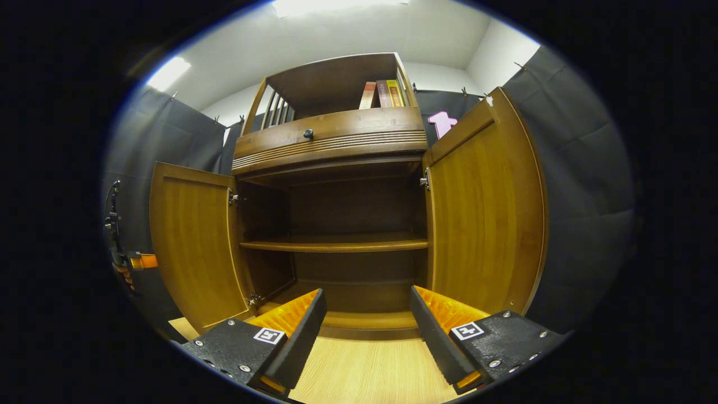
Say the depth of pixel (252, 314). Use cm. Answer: 42.2 centimetres
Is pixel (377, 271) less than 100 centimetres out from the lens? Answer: yes
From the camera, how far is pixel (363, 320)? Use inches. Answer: 17.9 inches
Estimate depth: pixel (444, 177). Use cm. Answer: 29.4 centimetres
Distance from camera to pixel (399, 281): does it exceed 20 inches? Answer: yes
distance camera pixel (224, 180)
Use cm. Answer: 40.0 centimetres
